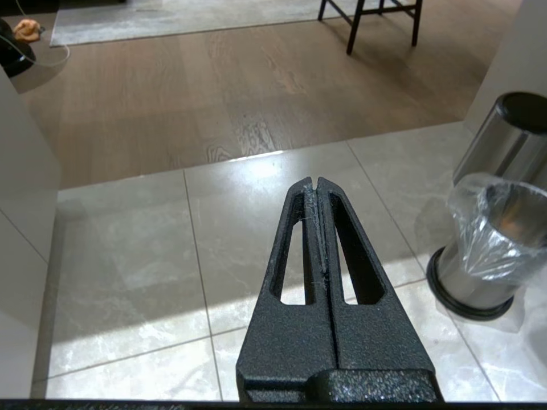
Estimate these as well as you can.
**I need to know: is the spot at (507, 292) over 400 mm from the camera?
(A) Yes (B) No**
(A)

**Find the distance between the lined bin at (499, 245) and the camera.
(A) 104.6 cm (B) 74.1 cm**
(B)

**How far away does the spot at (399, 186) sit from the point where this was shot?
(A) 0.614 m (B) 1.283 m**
(B)

